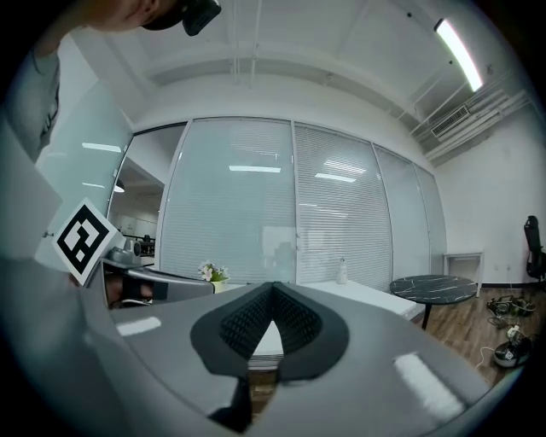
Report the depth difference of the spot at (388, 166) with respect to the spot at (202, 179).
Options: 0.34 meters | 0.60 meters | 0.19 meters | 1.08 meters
0.34 meters

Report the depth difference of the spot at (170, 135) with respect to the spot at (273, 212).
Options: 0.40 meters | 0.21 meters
0.21 meters

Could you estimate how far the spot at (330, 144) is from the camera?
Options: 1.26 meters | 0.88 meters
1.26 meters

